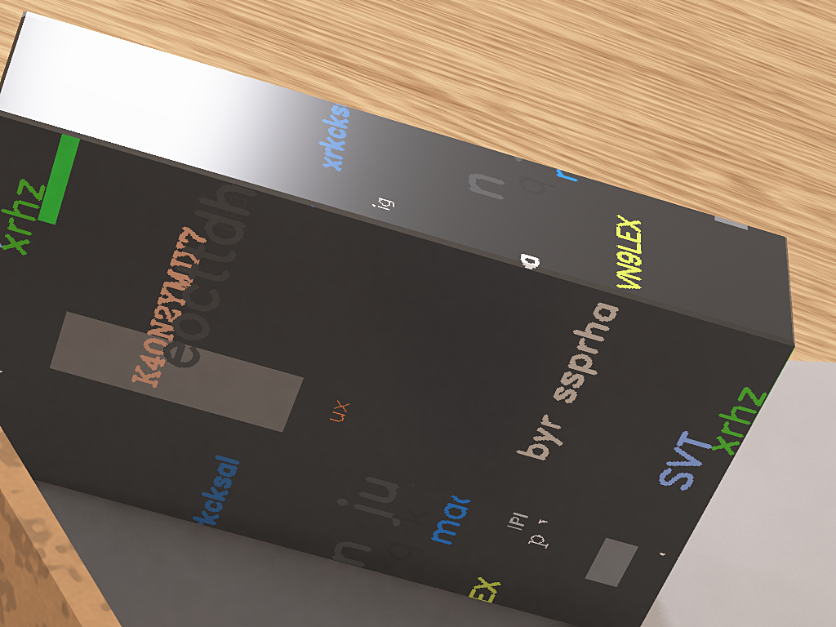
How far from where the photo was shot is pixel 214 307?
0.550 meters

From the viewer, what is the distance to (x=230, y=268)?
54.3 centimetres

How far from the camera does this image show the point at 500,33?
2.192 meters

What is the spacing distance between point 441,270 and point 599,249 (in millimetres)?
36

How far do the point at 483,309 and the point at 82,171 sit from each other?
0.089 meters

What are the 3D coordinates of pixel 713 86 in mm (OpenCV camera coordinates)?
(256, -197, 2235)

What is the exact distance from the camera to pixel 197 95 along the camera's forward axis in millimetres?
546

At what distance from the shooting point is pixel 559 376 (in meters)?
0.557

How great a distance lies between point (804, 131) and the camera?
7.310ft

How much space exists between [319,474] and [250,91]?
0.089m

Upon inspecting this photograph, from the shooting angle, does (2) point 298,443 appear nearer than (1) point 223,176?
No

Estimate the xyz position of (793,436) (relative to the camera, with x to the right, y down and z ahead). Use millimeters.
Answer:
(100, 33, 685)

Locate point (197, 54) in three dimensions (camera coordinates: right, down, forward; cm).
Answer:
(-17.5, -20.5, 203.4)

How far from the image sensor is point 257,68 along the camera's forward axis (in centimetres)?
204.5

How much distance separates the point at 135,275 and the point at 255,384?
38 millimetres

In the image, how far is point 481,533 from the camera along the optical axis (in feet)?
1.931

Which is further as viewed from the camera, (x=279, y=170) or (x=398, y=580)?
(x=398, y=580)

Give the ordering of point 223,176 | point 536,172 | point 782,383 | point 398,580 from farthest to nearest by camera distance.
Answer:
point 782,383 → point 398,580 → point 536,172 → point 223,176

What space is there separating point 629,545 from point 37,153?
16.4 centimetres

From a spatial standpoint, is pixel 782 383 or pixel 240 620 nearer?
pixel 240 620

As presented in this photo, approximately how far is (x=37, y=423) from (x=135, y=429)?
0.87 inches

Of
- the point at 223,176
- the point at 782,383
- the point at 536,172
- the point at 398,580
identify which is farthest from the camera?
the point at 782,383

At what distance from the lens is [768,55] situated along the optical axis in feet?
7.555
